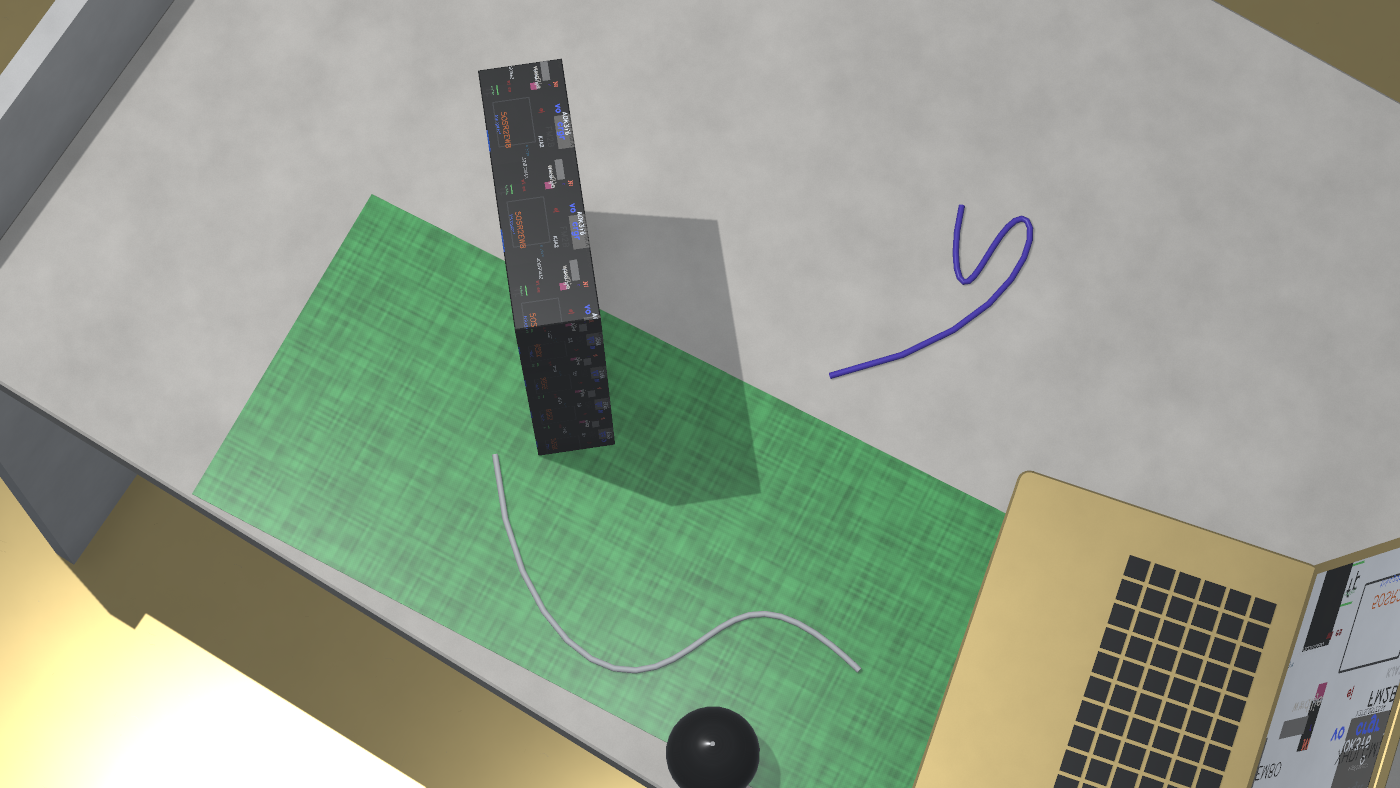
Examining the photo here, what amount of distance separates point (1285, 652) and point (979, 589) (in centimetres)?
22.4

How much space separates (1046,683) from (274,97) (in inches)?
28.97

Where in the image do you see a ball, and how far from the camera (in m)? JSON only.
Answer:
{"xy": [712, 750], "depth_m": 2.384}

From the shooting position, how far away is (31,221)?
8.466 feet

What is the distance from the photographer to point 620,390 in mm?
2535

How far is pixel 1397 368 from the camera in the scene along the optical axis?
253.5 cm

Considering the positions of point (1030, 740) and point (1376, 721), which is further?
point (1030, 740)

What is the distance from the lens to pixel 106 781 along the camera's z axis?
308.9 centimetres

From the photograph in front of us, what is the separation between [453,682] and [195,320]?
660 mm

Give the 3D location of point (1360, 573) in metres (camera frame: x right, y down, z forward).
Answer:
(0.462, 0.126, 2.393)

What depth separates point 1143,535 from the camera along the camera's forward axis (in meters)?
2.486

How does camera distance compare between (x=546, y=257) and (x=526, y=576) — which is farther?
(x=526, y=576)

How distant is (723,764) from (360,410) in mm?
392

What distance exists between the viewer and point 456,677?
3115mm

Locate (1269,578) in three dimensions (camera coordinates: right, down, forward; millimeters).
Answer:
(412, 134, 2475)

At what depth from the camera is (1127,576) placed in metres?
2.476

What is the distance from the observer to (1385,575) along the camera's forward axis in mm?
2351

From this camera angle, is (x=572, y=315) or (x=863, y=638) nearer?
(x=572, y=315)
